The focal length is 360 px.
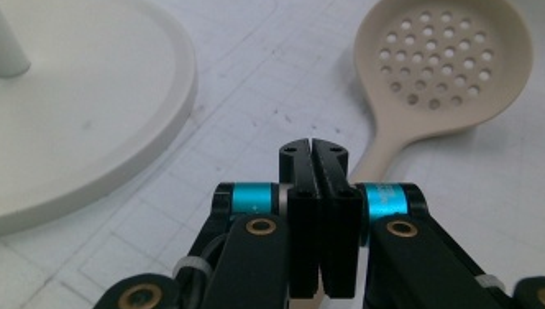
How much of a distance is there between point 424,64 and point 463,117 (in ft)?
0.13

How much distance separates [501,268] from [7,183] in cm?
23.4

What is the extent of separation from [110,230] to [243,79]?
12.7 cm

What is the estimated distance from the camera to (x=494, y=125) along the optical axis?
0.23 meters

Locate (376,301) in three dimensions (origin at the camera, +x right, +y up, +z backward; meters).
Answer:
(0.020, -0.029, -0.069)

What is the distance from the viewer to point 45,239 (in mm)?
158

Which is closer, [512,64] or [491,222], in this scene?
[491,222]

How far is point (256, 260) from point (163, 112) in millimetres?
156

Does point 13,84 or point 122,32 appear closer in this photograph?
point 13,84

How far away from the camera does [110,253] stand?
0.16 metres

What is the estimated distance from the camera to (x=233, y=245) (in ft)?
0.21

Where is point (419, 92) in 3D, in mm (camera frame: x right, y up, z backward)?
(93, 39, -224)

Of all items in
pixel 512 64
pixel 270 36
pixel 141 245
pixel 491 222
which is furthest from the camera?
pixel 270 36

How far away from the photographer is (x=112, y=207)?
17.0 centimetres

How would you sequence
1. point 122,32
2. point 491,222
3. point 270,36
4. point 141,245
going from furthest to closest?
point 270,36 > point 122,32 > point 491,222 > point 141,245

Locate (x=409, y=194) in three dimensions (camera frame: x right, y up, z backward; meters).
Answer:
(0.031, -0.009, -0.081)

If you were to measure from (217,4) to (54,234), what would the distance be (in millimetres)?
222

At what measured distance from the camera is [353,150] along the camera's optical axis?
20.8 cm

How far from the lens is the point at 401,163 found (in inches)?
8.07

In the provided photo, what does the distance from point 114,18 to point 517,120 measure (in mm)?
290

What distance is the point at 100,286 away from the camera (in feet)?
0.48

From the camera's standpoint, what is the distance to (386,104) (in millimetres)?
224
